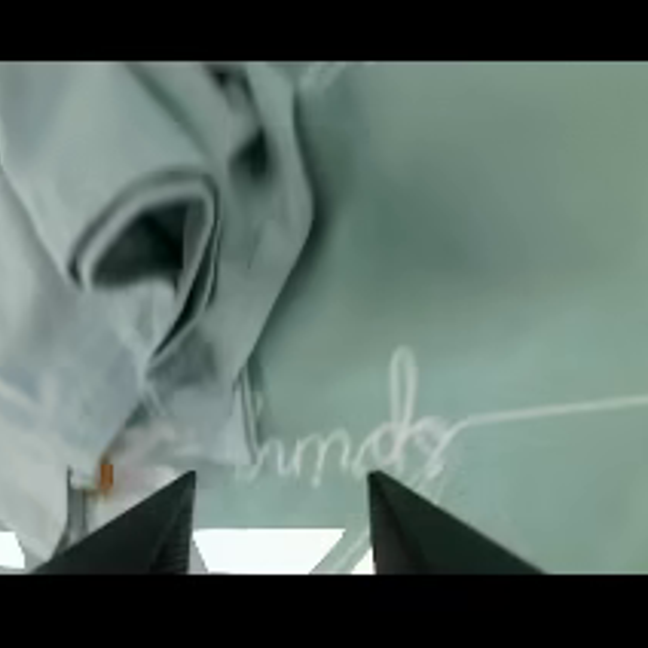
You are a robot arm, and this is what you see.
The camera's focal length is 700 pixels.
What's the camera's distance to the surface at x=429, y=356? Its depth is about 8.9 in.
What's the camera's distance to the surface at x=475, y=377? Its depth is about 8.7 in.
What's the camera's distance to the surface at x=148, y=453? Its depth is about 12.5 in.
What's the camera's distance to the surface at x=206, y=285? Its depth is about 9.8 in.
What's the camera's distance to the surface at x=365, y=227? Its depth is about 8.8 in.
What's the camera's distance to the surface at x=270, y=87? Its depth is about 8.7 in.
